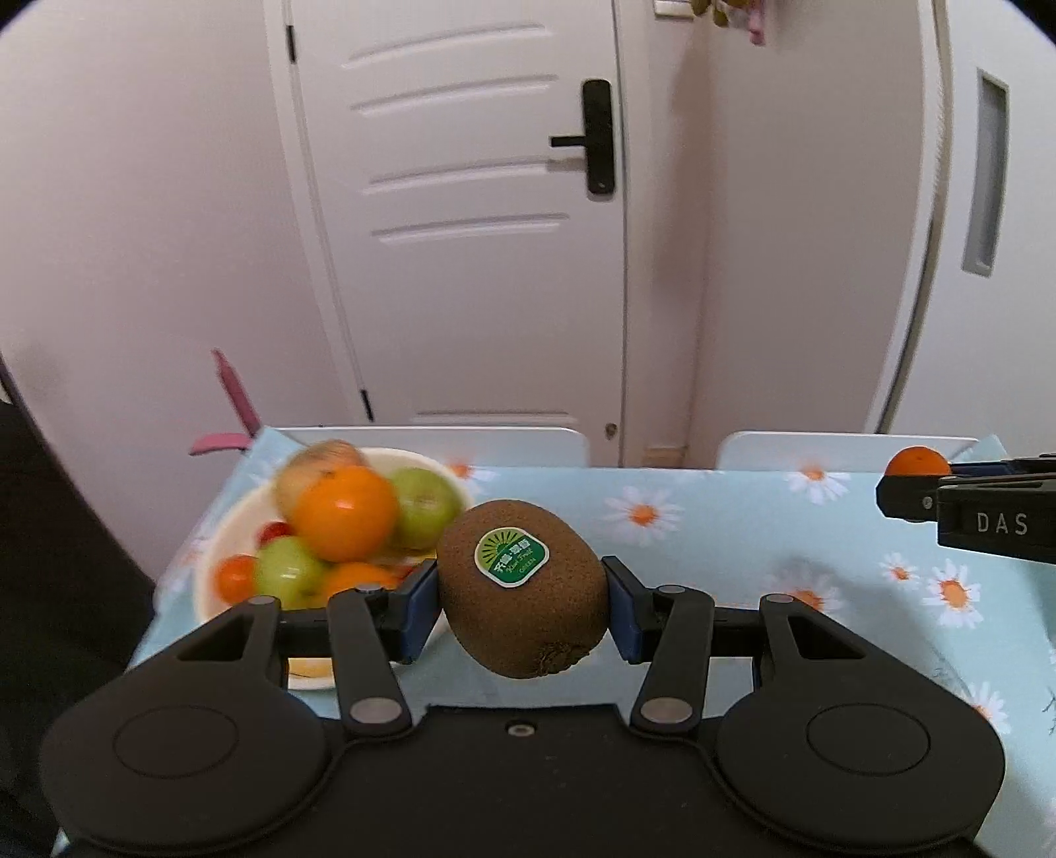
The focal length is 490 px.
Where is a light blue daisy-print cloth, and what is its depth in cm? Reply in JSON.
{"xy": [726, 528], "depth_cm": 32.2}
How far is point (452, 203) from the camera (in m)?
1.058
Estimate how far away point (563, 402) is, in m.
1.378
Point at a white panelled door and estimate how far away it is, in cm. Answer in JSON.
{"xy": [462, 218], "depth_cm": 108.0}
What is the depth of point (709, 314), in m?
1.075
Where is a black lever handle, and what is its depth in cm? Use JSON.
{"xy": [598, 139], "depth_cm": 90.8}
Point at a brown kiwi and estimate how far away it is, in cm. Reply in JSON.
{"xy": [523, 588], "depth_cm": 12.4}
